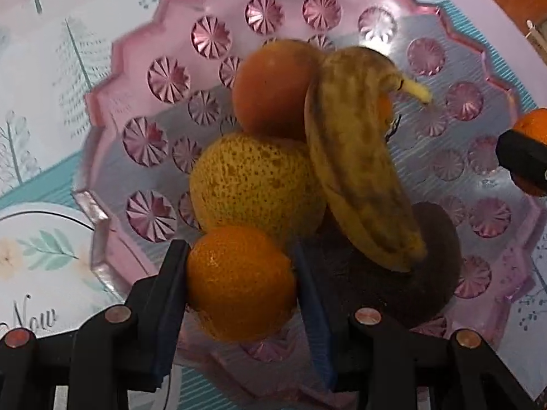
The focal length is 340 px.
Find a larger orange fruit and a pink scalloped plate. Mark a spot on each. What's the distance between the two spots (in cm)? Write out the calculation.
Larger orange fruit: at (240, 280), depth ≈ 9.8 cm
Pink scalloped plate: at (163, 105), depth ≈ 20.1 cm
Offset across the image ≈ 8.4 cm
Depth offset = 20.1 - 9.8 = 10.3 cm
Distance = sqrt(offset across the image^2 + depth offset^2) = sqrt(8.4^2 + 10.3^2) = 13.3 cm
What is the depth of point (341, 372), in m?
0.064
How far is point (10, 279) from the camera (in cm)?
19.7
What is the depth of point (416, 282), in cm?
13.3
